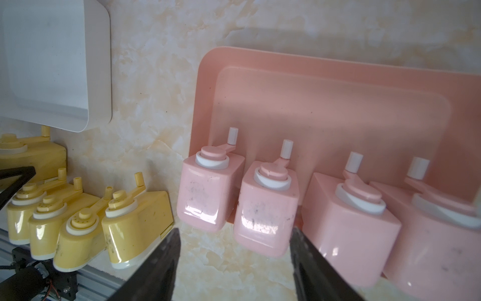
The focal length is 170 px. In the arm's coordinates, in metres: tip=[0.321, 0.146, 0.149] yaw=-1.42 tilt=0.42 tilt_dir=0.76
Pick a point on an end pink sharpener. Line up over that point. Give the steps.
End pink sharpener: at (211, 178)
Where the gripper would land: (252, 196)
Error right in the picture ~ -0.038 m
Error up in the picture ~ 0.013 m
Picture right, in the arm's axes = (cos(yaw), sin(yaw)) = (cos(-1.42), sin(-1.42)) = (0.150, -0.989)
Picture up, in the arm's axes = (-sin(yaw), cos(yaw)) = (0.989, 0.150)
Move = error right * picture right + error up * picture up = -0.038 * (0.150, -0.989) + 0.013 * (0.989, 0.150) = (0.007, 0.040) m
New position = tip + move = (0.321, 0.146) + (0.007, 0.040) = (0.328, 0.186) m
Length of the move = sqrt(0.007**2 + 0.040**2) = 0.041 m
Lined up before moving (within 0.02 m)? 0.041 >= 0.02, so no
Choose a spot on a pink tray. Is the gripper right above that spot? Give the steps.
Pink tray: at (389, 113)
Where the gripper would land: (252, 196)
Error right in the picture ~ 0.137 m
Error up in the picture ~ 0.071 m
Picture right, in the arm's axes = (cos(yaw), sin(yaw)) = (cos(-1.42), sin(-1.42)) = (0.150, -0.989)
Picture up, in the arm's axes = (-sin(yaw), cos(yaw)) = (0.989, 0.150)
Move = error right * picture right + error up * picture up = 0.137 * (0.150, -0.989) + 0.071 * (0.989, 0.150) = (0.091, -0.125) m
New position = tip + move = (0.321, 0.146) + (0.091, -0.125) = (0.412, 0.021) m
Length of the move = sqrt(0.091**2 + (-0.125)**2) = 0.155 m
Lined up (within 0.02 m)? 0.155 >= 0.02, so no
